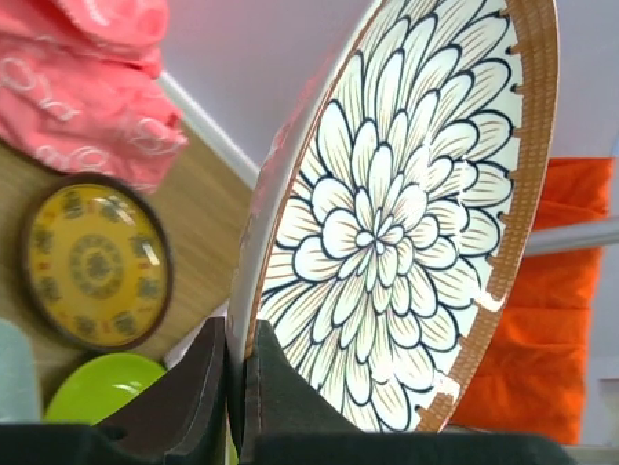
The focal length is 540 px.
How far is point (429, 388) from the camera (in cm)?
24.8
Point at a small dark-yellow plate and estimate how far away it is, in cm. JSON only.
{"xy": [97, 260], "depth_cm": 45.6}
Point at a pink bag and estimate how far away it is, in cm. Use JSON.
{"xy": [35, 20], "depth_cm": 36.0}
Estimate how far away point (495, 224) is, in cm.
25.6
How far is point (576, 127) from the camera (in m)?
0.564
